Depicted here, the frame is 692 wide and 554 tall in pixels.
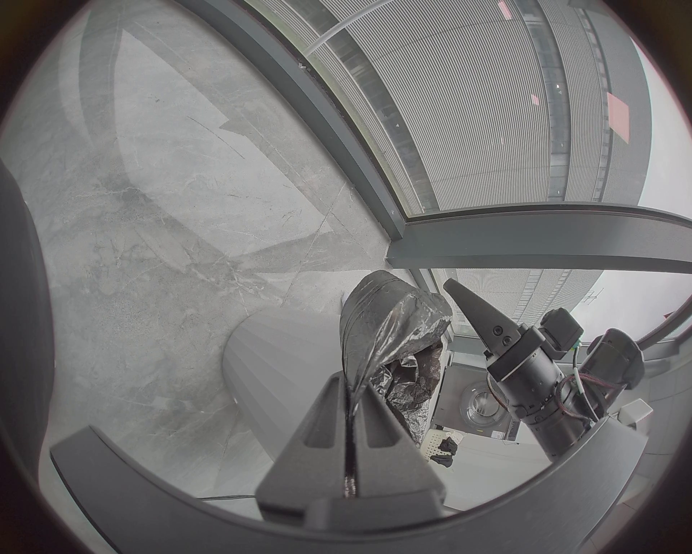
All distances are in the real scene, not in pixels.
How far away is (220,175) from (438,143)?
0.467m

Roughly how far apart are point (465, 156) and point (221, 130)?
522 millimetres

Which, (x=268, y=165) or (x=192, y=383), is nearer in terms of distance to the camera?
(x=192, y=383)

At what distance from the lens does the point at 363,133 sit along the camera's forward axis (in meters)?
0.403

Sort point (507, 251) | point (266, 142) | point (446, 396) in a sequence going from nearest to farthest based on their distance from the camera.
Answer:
1. point (266, 142)
2. point (507, 251)
3. point (446, 396)

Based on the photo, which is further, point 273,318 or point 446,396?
point 446,396

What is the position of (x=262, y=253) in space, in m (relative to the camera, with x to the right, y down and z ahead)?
(-0.140, -0.043, 0.293)

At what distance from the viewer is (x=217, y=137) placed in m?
0.212

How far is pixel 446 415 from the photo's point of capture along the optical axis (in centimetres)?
143.8

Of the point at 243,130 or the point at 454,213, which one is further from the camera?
the point at 454,213

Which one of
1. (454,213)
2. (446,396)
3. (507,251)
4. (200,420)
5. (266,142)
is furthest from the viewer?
(446,396)

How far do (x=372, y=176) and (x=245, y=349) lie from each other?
48.3cm

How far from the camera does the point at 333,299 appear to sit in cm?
42.6

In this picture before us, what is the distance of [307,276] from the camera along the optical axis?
37.0 cm

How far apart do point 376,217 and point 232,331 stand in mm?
481

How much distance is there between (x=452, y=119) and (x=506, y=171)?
19.2cm

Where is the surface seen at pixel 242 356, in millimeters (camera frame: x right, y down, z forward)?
(-123, 91, 194)

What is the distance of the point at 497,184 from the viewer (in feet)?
1.245

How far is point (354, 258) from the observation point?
0.480m

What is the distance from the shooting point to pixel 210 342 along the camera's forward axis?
0.752ft

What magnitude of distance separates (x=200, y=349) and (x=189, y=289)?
0.286 feet

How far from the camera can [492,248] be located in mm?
407

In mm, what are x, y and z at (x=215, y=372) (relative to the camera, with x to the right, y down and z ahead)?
(-200, 142, 231)
